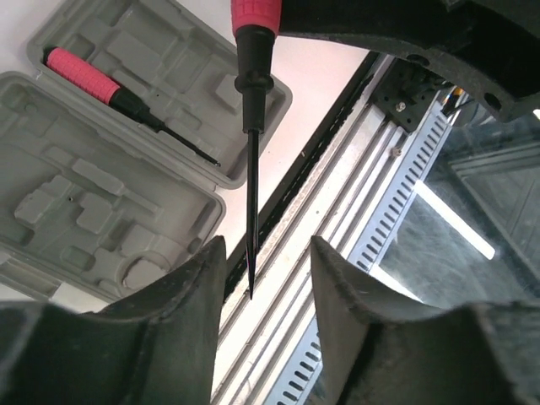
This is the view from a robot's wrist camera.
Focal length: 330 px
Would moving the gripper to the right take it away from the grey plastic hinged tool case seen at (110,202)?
yep
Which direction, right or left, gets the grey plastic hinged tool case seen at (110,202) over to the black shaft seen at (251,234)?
right
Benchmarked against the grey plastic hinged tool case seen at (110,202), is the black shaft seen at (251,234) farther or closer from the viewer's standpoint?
closer
